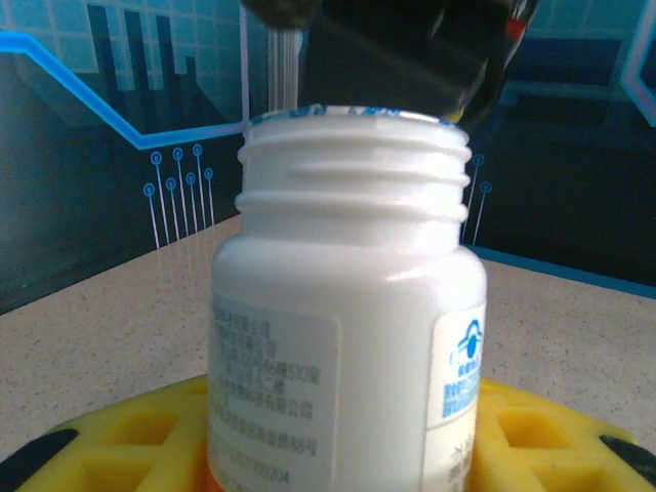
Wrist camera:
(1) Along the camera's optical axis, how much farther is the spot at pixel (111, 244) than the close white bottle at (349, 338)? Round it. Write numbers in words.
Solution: Forty-five centimetres.
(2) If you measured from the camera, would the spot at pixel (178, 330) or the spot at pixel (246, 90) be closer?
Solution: The spot at pixel (178, 330).
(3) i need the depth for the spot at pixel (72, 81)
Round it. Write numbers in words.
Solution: Forty-two centimetres.
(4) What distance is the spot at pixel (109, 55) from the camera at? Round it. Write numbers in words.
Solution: Forty-five centimetres.
